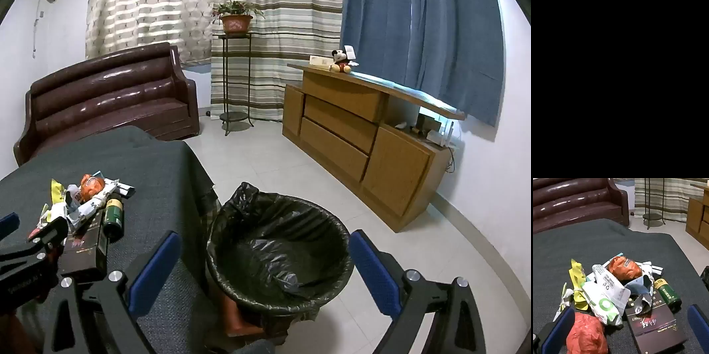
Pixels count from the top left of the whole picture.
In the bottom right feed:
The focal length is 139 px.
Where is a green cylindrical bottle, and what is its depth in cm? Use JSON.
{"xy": [668, 294], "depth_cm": 17.4}
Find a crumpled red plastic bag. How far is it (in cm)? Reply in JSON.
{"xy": [585, 352], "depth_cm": 11.1}
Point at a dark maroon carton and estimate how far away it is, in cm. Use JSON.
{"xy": [656, 334], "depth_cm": 13.5}
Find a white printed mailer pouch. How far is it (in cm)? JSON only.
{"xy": [612, 284], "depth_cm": 17.5}
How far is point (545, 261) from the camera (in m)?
0.294
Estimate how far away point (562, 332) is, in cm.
8.2
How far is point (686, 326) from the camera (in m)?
0.161
